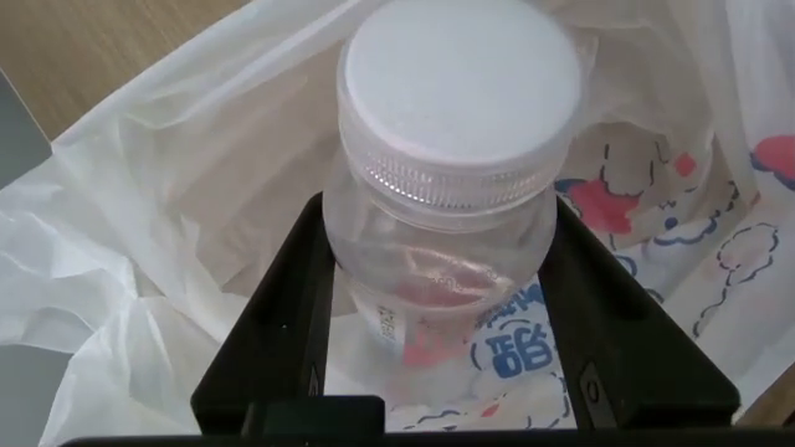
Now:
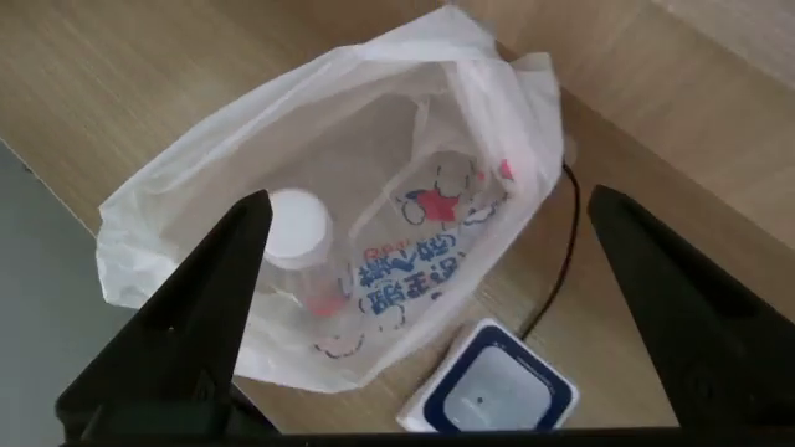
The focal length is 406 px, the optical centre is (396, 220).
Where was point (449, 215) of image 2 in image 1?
[622, 225]
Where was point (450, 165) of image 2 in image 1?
[623, 145]
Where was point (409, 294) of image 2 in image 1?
[555, 350]
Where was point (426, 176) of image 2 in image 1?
[584, 159]
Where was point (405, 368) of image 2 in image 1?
out of view
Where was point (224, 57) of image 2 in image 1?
out of view
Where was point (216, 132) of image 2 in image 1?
[271, 23]
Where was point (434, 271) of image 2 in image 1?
hidden
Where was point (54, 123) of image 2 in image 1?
[51, 32]
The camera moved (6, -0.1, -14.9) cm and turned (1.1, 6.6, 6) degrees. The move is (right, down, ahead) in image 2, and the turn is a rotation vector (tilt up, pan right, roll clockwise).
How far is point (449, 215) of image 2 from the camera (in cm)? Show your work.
Match in image 1: (622, 225)
Lens distortion: small
Without the rotation = (622, 225) rotated by (-1.1, -6.6, -6) degrees = (564, 212)
Parallax in x = 564 - 449 = 115 px
Pixels from centre = 564 - 396 = 168 px
Depth = (focal length × move right - pixels from centre × move ahead) / parallax = (406 × 6 - 168 × (-14.9)) / 115 = (2436 - (-2503.2)) / 115 = 4939.2 / 115 = 42.9 cm
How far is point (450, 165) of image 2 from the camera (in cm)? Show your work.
Match in image 1: (623, 145)
Lens distortion: small
Without the rotation = (623, 145) rotated by (-1.1, -6.6, -6) degrees = (557, 137)
Parallax in x = 557 - 450 = 107 px
Pixels from centre = 557 - 396 = 161 px
Depth = (focal length × move right - pixels from centre × move ahead) / parallax = (406 × 6 - 161 × (-14.9)) / 107 = (2436 - (-2398.9)) / 107 = 4834.9 / 107 = 45.2 cm
